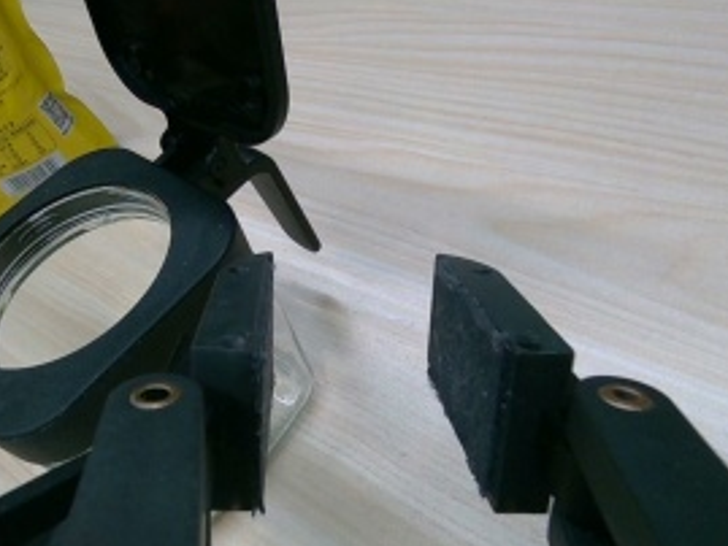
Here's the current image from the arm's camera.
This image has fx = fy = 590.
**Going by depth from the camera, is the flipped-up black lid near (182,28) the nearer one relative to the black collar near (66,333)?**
Yes

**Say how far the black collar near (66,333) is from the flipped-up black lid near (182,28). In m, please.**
Approximately 0.159 metres.

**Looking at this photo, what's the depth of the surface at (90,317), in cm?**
Roughly 23.7 centimetres from the viewpoint.

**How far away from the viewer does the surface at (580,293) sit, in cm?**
Somewhere near 20.3 centimetres.

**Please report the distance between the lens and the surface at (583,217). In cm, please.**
Looks like 22.2 centimetres.

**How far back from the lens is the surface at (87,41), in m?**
It's about 0.402 metres away.

